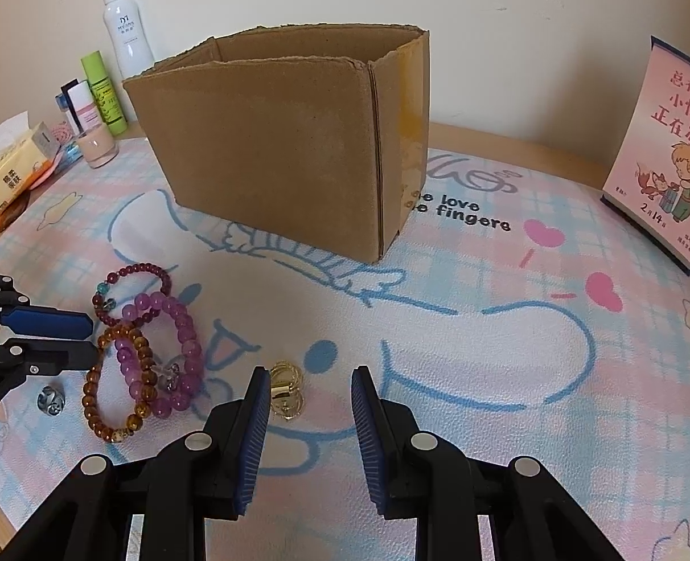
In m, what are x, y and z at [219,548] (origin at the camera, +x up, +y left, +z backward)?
(-0.107, 0.047, -0.103)

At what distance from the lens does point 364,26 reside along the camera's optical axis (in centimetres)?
17.6

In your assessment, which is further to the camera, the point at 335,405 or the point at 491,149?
the point at 491,149

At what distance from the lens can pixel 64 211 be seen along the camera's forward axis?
28.7 cm

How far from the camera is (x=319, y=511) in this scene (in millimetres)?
116

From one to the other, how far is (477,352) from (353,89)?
13.0cm

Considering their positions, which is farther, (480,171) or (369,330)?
(480,171)

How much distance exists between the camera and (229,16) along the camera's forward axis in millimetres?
326

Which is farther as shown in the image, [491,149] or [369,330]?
[491,149]

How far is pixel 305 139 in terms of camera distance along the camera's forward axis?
15.1 cm

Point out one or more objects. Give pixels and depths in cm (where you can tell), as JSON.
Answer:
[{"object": "pink calendar card", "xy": [676, 142]}, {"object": "tissue pack", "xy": [21, 164], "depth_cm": 31.2}, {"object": "gold rings", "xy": [286, 390]}]

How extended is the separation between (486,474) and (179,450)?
74 millimetres

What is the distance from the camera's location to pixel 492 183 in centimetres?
25.1

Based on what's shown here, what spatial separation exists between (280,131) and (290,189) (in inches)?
1.43

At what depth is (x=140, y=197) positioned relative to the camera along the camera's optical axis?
0.905 ft

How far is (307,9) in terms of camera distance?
0.302m

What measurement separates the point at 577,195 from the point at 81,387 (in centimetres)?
38.1

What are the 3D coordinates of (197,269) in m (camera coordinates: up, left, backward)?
(0.007, 0.093, -0.209)
